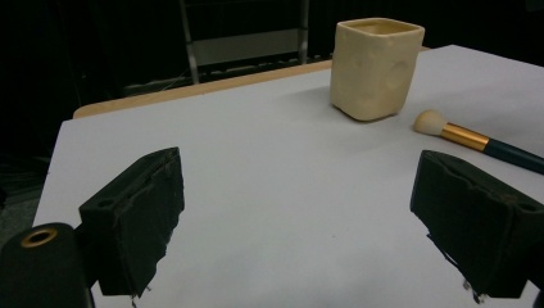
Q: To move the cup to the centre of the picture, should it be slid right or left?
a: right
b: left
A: b
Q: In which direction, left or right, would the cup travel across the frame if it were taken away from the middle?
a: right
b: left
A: a
